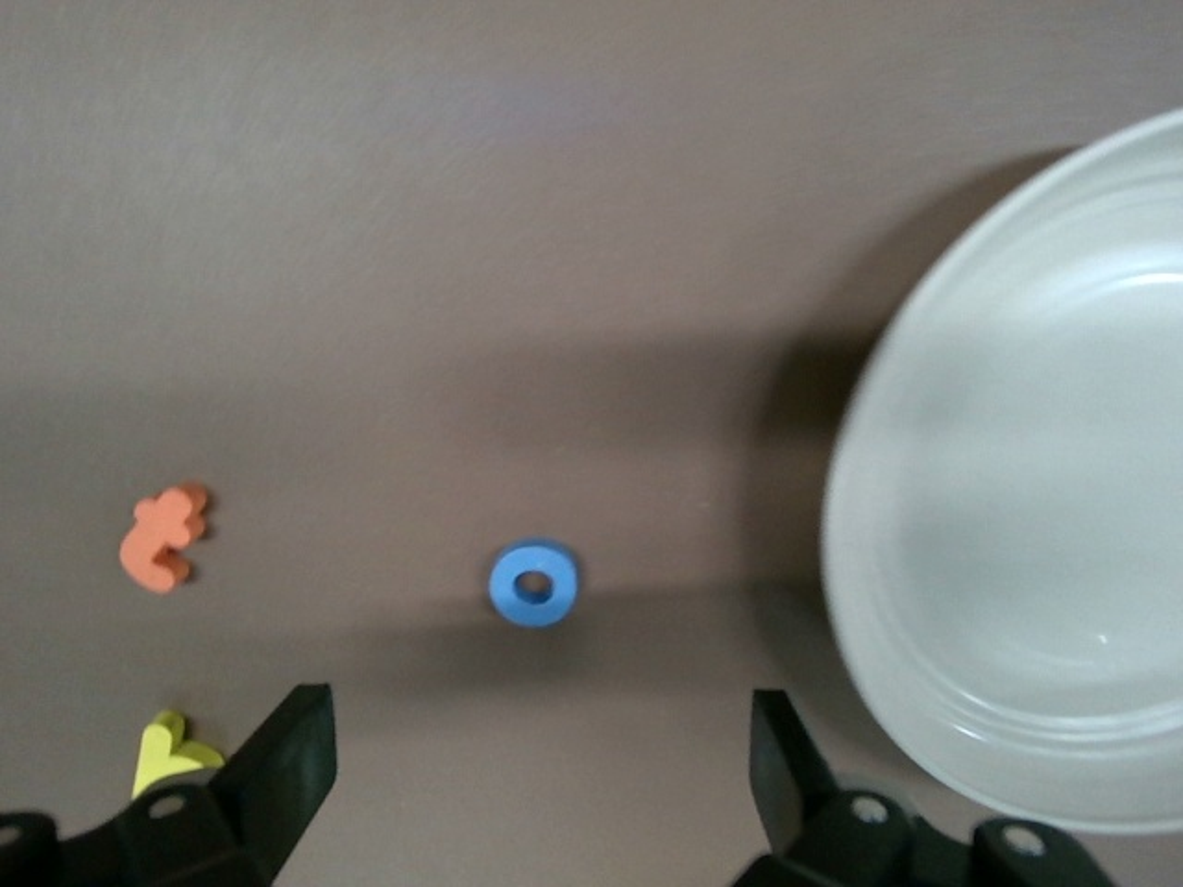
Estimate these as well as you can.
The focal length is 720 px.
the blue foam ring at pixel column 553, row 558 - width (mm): 25
